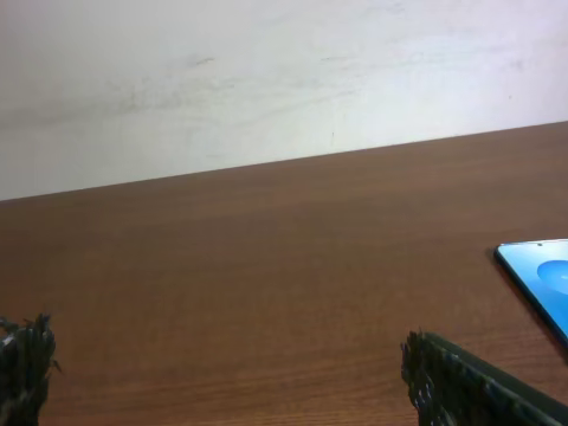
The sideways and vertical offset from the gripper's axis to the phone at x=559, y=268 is 0.274 metres to the right and 0.110 metres down.
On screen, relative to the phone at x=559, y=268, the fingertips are lower.
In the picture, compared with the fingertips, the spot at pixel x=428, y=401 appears lower.
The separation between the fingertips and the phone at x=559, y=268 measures 0.356 metres.
